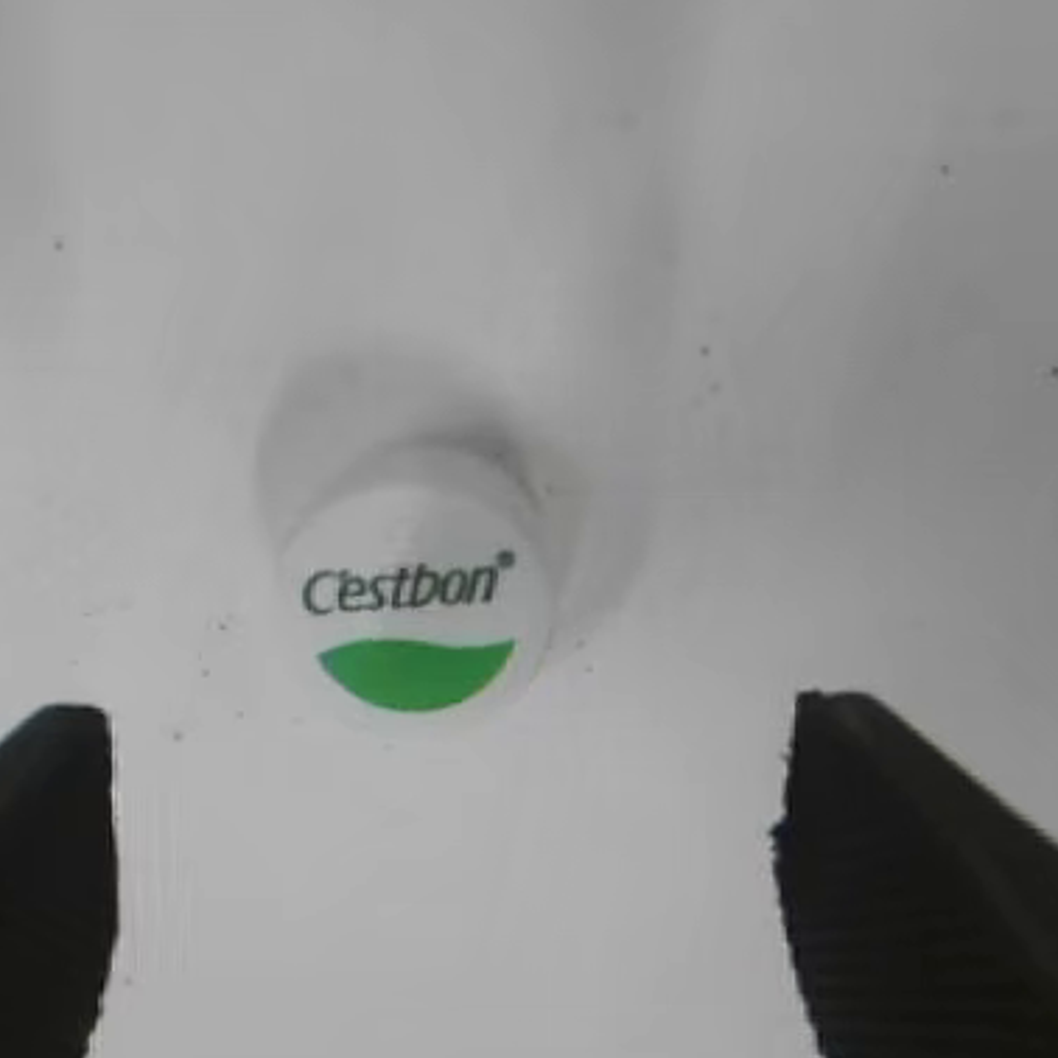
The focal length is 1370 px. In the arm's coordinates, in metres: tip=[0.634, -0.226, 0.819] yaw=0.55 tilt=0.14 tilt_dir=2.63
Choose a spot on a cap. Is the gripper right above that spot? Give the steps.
Cap: pixel (410, 605)
Going straight down, the gripper lands at: (463, 728)
Gap right in the picture ≈ -0.005 m
Gap up in the picture ≈ 0.013 m
Picture right, in the arm's axes = (cos(yaw), sin(yaw)) = (cos(0.55), sin(0.55)) = (0.853, 0.523)
Picture up, in the arm's axes = (-sin(yaw), cos(yaw)) = (-0.523, 0.853)
Move = gap right × picture right + gap up × picture up = -0.005 × (0.853, 0.523) + 0.013 × (-0.523, 0.853) = (-0.011, 0.008) m
New position = tip + move = (0.634, -0.226) + (-0.011, 0.008) = (0.623, -0.218) m
Length of the move = √((-0.011)² + 0.008²) = 0.014 m
Lined up (within 0.02 m)? 0.014 < 0.02, so yes
